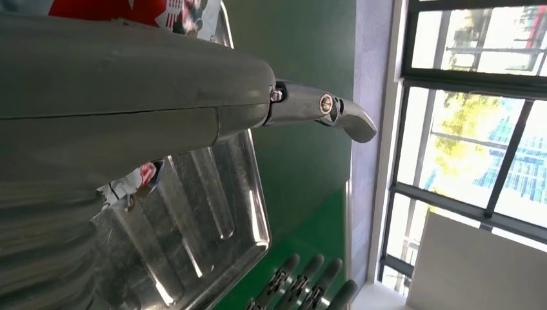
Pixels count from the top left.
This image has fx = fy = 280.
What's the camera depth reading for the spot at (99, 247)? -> 0.243 m
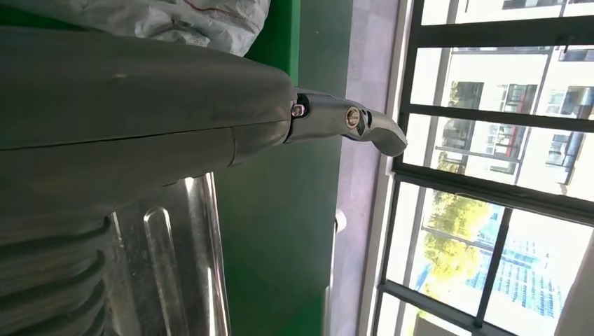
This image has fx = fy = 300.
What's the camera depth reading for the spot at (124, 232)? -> 0.264 m
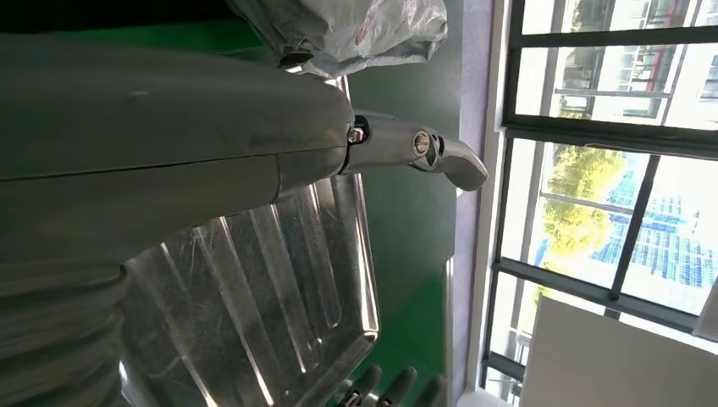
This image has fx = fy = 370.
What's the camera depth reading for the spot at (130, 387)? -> 0.233 m
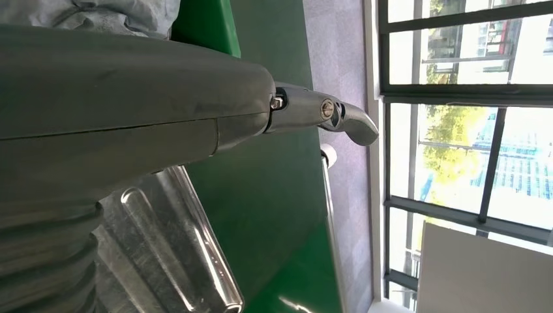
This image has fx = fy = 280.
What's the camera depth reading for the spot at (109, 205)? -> 0.278 m
